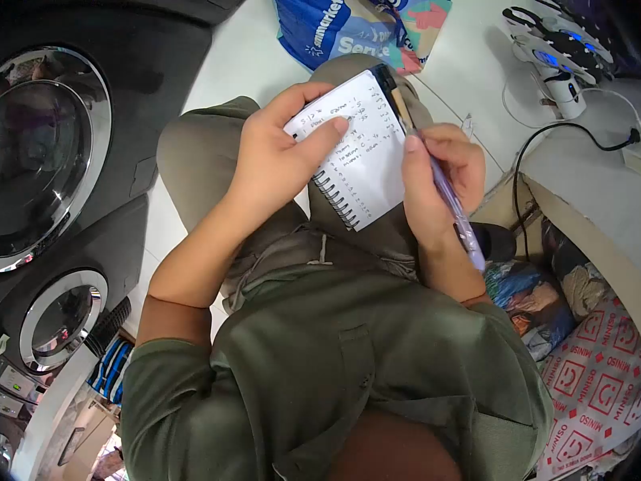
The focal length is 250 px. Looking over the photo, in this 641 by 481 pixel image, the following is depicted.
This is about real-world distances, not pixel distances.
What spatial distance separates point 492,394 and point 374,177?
22.2 centimetres

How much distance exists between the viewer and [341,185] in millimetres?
220

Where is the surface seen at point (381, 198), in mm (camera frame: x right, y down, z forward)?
(61, -42, 238)

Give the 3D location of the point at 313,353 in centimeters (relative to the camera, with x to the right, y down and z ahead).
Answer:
(-0.5, 9.2, 18.7)

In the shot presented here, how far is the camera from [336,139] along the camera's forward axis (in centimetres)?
17.9

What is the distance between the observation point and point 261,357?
0.18 metres

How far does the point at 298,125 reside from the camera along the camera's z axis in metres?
0.17

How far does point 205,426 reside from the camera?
0.12m

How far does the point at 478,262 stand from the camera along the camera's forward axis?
0.17 metres

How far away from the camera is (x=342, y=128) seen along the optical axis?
0.596ft

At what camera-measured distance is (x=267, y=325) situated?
0.665 feet

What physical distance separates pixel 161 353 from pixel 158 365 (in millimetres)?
14

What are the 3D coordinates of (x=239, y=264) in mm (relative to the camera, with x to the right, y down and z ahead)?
(-122, 35, 356)

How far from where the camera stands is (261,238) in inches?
14.14

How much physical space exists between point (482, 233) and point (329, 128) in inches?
23.57
